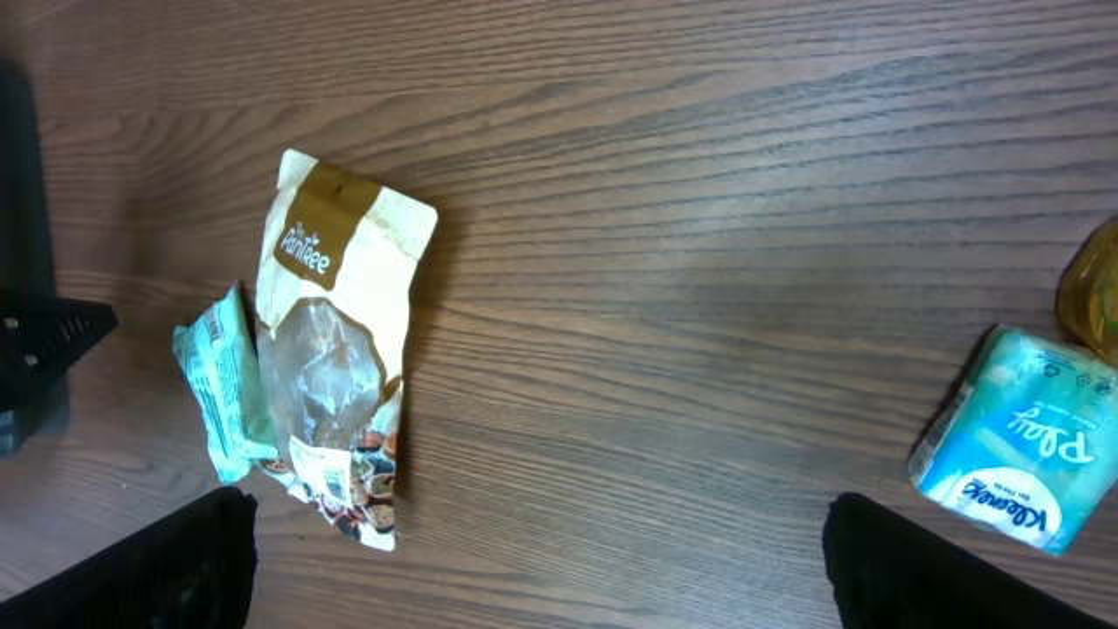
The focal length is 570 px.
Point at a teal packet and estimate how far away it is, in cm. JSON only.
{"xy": [212, 346], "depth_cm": 39.4}
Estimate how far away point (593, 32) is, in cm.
28.1
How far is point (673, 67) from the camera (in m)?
0.268
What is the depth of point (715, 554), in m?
0.294
